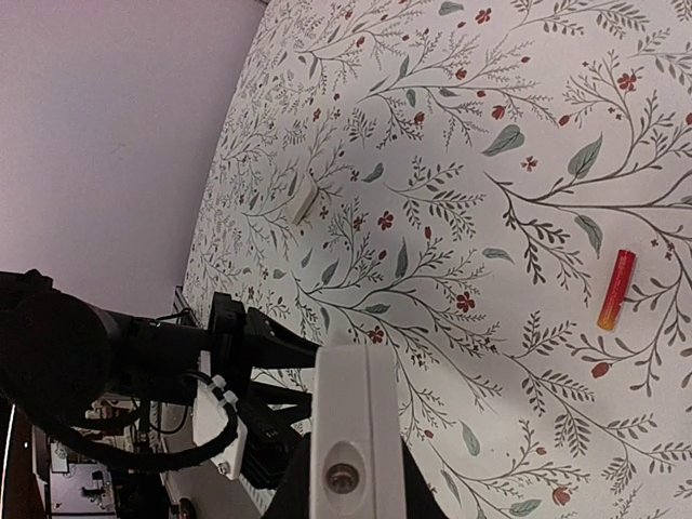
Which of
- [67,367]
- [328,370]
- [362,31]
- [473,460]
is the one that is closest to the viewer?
[328,370]

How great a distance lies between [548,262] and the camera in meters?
0.199

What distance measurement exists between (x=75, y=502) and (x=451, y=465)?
4.456 metres

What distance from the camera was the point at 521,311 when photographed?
0.207 metres

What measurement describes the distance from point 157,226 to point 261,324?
25.04 inches

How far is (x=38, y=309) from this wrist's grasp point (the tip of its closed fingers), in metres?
0.147

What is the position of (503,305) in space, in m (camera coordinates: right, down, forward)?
(0.098, 0.030, 0.218)

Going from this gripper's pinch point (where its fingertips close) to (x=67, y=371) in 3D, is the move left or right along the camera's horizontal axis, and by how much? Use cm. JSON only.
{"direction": "left", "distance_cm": 12.5}

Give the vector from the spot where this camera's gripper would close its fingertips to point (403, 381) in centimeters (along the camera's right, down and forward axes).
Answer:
(4.2, 4.1, 17.7)

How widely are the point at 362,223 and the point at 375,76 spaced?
0.519 ft

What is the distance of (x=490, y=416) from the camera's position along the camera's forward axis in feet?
0.689

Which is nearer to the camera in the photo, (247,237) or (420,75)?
(420,75)

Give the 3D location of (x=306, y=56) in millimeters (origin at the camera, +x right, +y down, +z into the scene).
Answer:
(-60, -294, 483)

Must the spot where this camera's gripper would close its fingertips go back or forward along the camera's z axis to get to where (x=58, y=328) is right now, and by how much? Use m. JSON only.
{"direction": "forward", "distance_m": 0.035}

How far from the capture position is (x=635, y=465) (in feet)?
0.438

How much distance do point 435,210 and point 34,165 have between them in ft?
2.537

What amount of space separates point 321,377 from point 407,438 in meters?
0.234

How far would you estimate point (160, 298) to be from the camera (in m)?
0.799

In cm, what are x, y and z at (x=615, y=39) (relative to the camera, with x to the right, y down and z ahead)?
(17.4, -14.2, 16.6)

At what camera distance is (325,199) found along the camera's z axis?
38.3 centimetres

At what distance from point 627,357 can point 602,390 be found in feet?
0.075

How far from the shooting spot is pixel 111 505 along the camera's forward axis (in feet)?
8.614

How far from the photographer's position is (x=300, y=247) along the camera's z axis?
1.346ft

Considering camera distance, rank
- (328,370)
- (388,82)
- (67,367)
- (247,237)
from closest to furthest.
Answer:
(328,370), (67,367), (388,82), (247,237)

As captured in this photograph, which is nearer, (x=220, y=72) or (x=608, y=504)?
(x=608, y=504)

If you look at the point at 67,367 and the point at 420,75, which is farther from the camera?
the point at 420,75

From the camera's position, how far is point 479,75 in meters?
0.252
